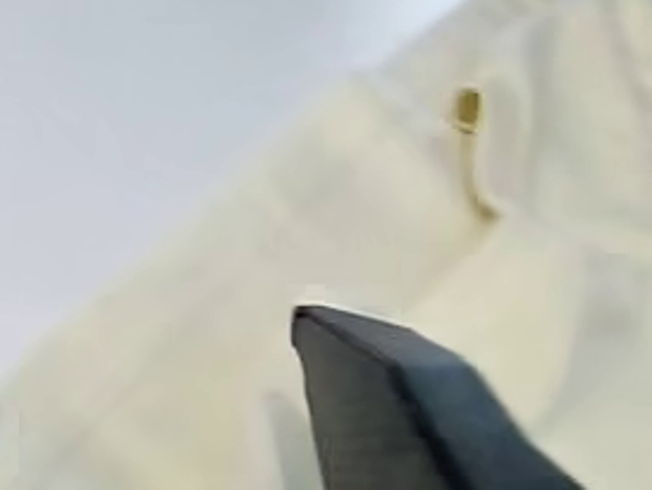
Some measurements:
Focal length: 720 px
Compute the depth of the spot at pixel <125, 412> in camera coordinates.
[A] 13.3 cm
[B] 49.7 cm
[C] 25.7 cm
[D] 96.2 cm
[A] 13.3 cm
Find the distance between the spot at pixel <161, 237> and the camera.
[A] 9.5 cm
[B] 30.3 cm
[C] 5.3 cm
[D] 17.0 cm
[D] 17.0 cm
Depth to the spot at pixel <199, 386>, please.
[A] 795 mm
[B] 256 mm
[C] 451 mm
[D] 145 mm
[D] 145 mm
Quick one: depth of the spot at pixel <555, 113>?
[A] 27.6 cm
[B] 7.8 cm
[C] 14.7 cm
[A] 27.6 cm
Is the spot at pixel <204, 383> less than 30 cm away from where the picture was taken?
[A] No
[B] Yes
[B] Yes
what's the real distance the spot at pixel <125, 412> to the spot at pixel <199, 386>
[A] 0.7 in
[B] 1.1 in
[A] 0.7 in
